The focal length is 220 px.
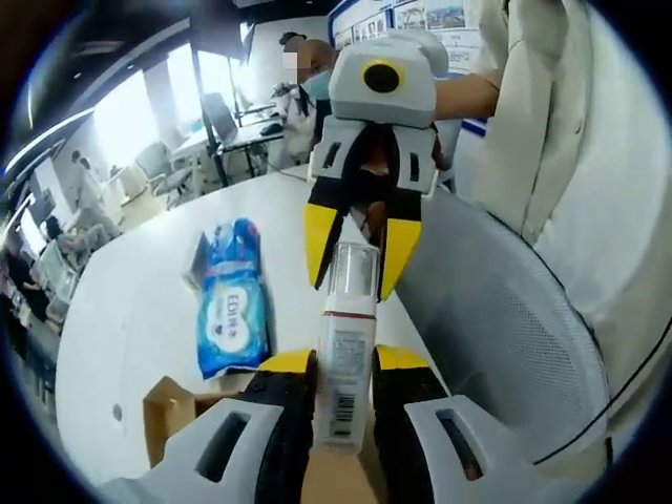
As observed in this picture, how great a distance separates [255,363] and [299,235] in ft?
0.917

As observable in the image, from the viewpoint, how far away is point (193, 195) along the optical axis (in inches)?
82.87

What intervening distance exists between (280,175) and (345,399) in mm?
697

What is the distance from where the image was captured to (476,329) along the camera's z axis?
24.9 centimetres

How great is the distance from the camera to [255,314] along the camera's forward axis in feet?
0.971

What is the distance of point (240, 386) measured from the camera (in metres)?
0.244

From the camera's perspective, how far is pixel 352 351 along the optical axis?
9.9 cm

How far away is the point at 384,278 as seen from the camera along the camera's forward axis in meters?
0.120

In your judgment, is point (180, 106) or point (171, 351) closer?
point (171, 351)

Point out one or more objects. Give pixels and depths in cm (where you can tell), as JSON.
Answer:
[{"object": "box", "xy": [168, 404]}, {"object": "blue soft tissue pack", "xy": [231, 305], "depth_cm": 30.2}, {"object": "white bottle", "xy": [342, 394], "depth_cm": 9.0}, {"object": "grey mesh chair", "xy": [494, 315]}]

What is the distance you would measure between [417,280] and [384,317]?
0.255 feet

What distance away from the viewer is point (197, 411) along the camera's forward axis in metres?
0.147

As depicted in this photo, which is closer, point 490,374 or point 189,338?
point 490,374

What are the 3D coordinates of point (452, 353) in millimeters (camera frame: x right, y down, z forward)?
(159, 152, 275)

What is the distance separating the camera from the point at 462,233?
0.263 meters

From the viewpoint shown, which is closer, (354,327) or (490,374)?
(354,327)

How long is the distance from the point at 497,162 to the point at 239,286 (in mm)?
411

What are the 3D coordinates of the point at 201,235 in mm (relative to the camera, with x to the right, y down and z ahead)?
(-299, -31, 393)
